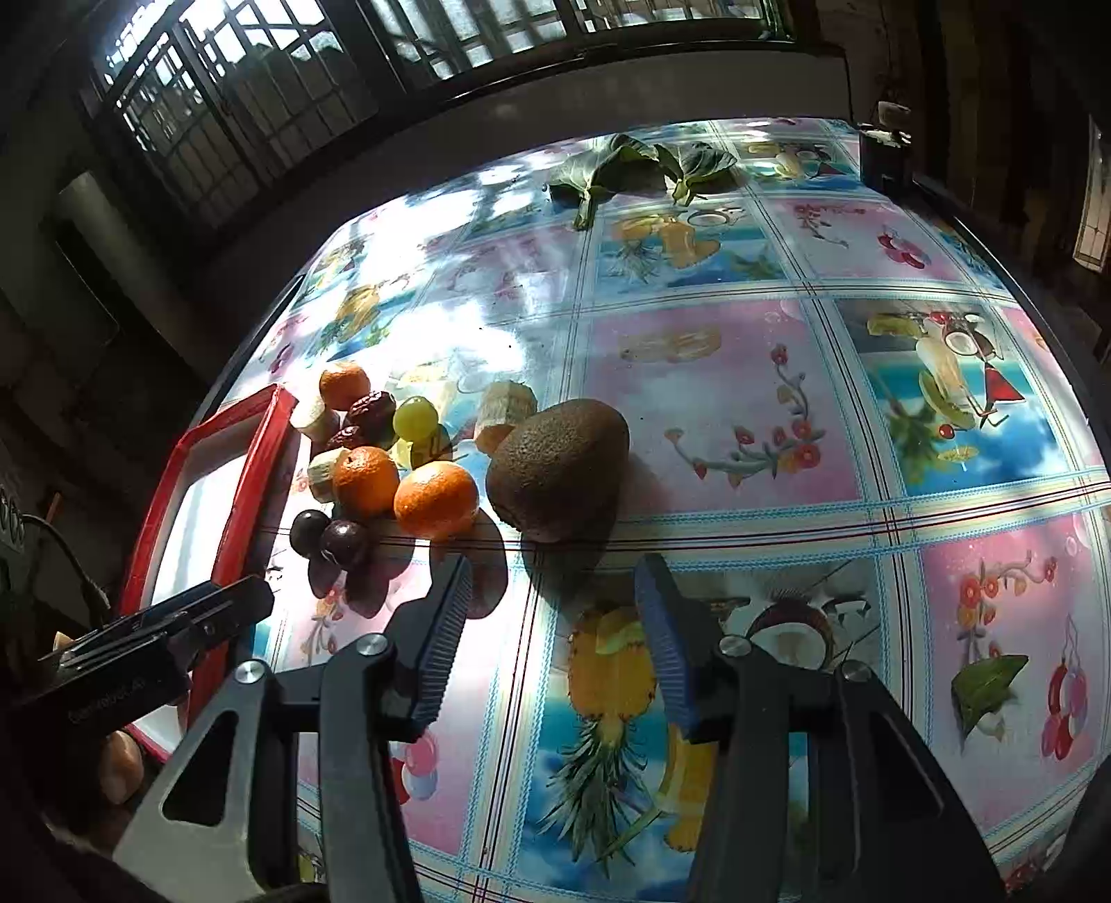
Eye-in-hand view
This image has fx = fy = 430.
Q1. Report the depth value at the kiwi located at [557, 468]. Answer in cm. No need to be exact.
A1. 15 cm

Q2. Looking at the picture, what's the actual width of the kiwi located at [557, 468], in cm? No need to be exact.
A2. 6 cm

